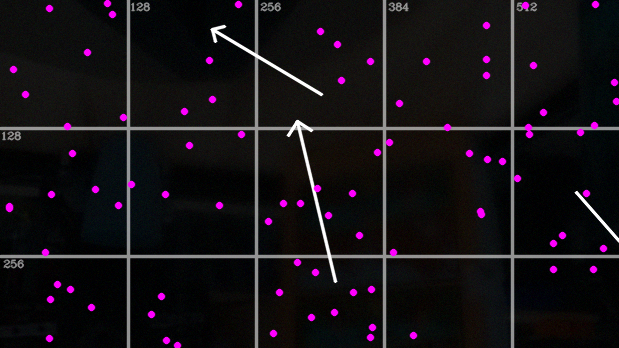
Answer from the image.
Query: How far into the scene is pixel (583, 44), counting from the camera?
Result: roughly 17.2 inches
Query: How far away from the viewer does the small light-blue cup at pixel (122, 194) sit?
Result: roughly 25.7 inches
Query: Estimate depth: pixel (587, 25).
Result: roughly 17.0 inches
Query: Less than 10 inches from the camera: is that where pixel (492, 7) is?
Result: no
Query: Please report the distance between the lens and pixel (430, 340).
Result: roughly 23.7 inches
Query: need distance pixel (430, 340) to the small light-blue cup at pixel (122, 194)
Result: roughly 12.7 inches
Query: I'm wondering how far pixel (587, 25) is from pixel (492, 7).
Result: roughly 2.3 inches
